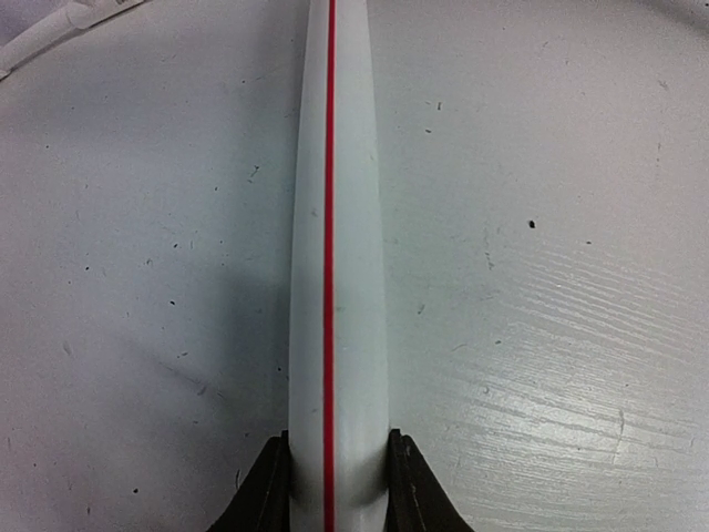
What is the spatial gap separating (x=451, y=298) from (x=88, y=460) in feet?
0.475

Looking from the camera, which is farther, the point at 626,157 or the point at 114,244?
the point at 114,244

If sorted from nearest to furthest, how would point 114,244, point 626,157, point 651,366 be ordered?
point 651,366 < point 626,157 < point 114,244

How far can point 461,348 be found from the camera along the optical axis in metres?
0.101

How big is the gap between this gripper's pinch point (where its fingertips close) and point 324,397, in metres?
0.017

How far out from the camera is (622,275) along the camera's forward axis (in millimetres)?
98

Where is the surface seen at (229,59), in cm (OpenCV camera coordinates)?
(-5.7, -9.9, 16.3)

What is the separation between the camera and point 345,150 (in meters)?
0.123

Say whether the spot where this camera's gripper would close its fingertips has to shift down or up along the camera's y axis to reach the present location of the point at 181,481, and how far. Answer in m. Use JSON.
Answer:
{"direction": "down", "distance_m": 0.020}

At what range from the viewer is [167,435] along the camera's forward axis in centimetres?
10.6

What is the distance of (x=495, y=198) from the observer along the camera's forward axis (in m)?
0.115

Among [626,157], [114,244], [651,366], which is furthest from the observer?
[114,244]

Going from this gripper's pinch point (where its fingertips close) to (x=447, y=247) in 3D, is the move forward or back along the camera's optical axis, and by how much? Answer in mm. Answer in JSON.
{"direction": "forward", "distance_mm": 19}

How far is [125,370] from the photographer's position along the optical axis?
116 mm

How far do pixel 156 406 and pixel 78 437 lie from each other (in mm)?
45

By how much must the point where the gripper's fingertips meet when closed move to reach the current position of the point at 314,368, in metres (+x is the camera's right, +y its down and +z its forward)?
(-0.009, -0.022, 0.005)

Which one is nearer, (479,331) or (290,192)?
(479,331)

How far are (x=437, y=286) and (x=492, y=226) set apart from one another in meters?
0.027

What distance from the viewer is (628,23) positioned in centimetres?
13.5

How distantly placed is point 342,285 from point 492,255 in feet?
0.152

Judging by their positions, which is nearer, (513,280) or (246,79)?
(513,280)

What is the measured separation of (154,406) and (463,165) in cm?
13.3

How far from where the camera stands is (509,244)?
4.29 inches

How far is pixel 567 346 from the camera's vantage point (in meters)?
0.095

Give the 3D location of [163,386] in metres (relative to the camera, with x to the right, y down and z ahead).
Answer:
(-0.061, 0.043, 0.112)

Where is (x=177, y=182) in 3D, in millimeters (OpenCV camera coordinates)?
(-67, -31, 140)

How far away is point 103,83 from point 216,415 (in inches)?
8.16
